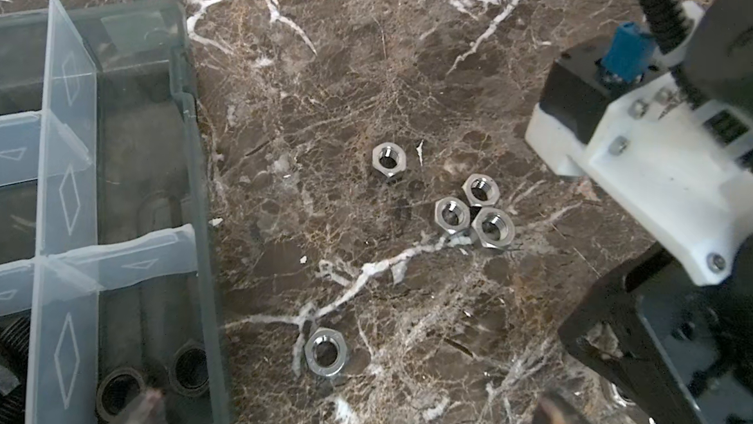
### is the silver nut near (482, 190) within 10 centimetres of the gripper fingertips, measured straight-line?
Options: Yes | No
No

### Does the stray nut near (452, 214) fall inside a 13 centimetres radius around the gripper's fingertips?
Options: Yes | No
No

